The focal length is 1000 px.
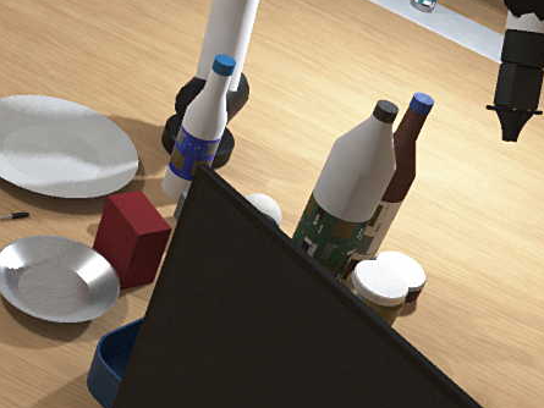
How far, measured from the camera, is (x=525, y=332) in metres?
1.52

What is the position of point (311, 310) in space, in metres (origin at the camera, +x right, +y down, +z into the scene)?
(0.030, 0.082, 0.764)

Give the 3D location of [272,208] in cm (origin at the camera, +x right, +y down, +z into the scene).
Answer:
(0.0, 0.6, 143.4)

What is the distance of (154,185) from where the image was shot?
1505 mm

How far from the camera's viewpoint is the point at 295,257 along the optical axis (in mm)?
762

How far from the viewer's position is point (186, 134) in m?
1.44

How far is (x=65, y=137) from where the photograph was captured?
1518mm

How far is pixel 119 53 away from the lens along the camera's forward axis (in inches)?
69.98

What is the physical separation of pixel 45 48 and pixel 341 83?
58.3cm

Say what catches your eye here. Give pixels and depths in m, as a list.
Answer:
- bottle (199, 128): 1.420 m
- plate (53, 145): 1.491 m
- box (132, 237): 1.256 m

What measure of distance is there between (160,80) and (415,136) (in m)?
0.57

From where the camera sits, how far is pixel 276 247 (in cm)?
77.2

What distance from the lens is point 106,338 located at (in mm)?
1154
